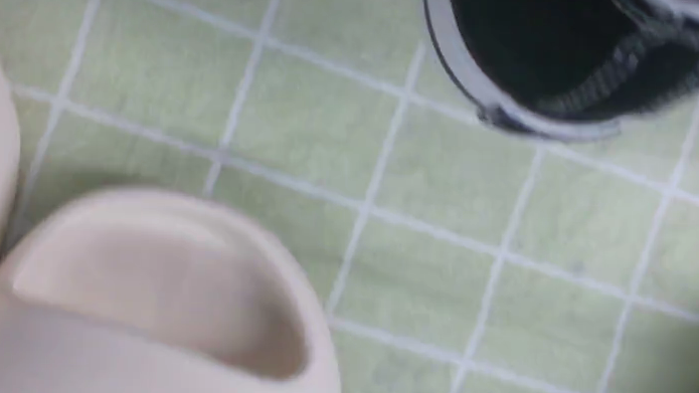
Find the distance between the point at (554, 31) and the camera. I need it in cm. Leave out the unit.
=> 19.7
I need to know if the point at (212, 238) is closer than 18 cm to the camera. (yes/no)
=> No.
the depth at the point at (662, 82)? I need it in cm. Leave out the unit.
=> 19.5
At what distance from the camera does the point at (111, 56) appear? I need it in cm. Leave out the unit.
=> 28.0
